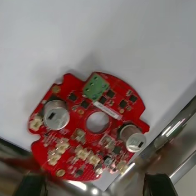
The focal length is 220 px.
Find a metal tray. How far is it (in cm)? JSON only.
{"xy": [190, 122], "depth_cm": 17.9}
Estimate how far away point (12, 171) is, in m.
0.164
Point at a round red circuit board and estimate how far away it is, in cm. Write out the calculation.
Location: (92, 126)
Edges: (58, 176), (116, 77)
Apparent size = sqrt((116 - 58)**2 + (176 - 77)**2) = 115 px
True size ~ 9.1 cm
Depth = focal length * true size / apparent size = 220 * 9.1 / 115 = 17.4 cm
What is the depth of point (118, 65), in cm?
16.0
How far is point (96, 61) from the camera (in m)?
0.156
